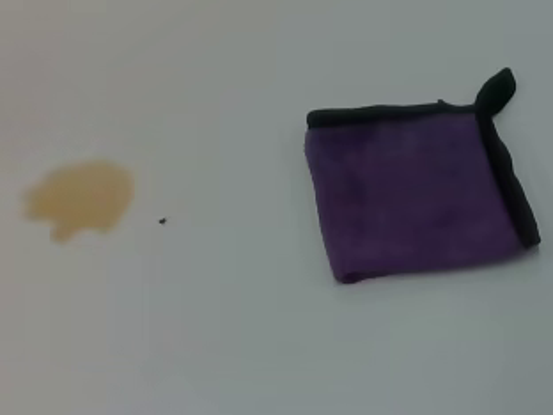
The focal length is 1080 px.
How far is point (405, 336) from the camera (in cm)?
54.8
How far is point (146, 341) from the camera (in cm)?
54.6
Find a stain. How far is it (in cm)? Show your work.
Pixel: (85, 195)
Endpoints: (25, 214), (134, 187)
Apparent span = √((134 − 25)² + (214 − 187)²) = 112 px
Physical span ≈ 5.9 cm
Depth = focal length × physical span ÷ apparent span = 1080 × 5.9 ÷ 112 = 56.9 cm
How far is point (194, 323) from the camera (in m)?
0.552
